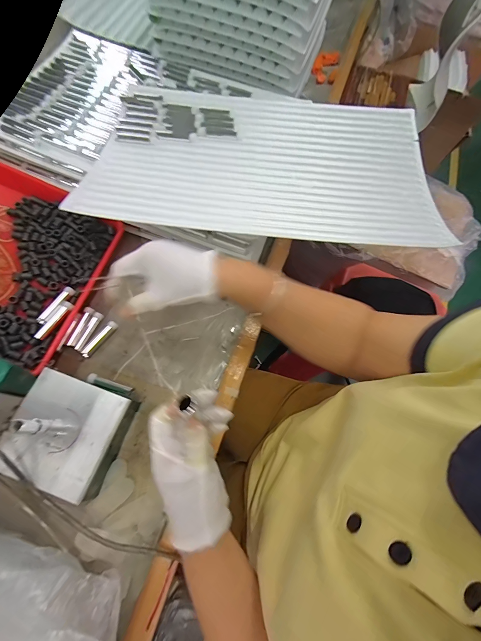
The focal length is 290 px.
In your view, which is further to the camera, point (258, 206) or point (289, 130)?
point (289, 130)

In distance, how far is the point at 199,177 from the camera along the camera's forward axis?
1.410ft

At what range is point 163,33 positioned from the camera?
57.8cm

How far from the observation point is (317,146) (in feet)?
1.537

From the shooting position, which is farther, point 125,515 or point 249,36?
point 249,36

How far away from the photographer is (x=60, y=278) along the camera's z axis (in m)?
0.445

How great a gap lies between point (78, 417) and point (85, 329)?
0.450 feet

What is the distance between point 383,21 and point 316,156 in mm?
1439

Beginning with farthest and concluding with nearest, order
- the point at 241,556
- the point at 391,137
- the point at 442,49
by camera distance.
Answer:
the point at 442,49 > the point at 391,137 > the point at 241,556

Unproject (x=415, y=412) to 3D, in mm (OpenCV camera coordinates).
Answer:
(128, 67, 208)

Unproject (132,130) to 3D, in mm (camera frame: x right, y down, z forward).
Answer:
(-174, -306, 459)

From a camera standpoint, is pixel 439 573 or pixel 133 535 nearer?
pixel 439 573

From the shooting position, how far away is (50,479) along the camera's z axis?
32.2 cm

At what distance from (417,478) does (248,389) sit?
311 mm

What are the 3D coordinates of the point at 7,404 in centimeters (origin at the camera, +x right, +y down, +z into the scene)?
(-14.4, 5.2, 17.6)

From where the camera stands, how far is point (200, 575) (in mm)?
266

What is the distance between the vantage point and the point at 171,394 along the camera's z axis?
0.416 m

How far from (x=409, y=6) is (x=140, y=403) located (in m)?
2.096

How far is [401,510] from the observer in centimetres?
17.9

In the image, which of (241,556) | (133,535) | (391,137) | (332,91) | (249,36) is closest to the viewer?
(241,556)

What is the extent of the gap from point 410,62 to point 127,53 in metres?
1.701

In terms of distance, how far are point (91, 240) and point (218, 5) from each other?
48.6 centimetres

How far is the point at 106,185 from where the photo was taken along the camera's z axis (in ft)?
1.322
